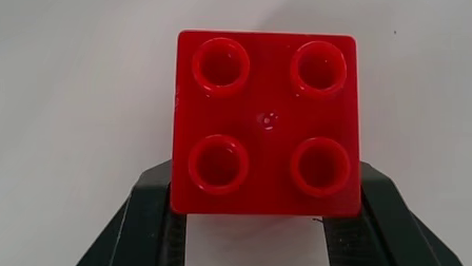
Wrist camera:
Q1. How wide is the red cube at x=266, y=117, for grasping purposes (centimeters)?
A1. ~3.3 cm.

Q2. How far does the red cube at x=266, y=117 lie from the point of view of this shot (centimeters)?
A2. ~7.3 cm.

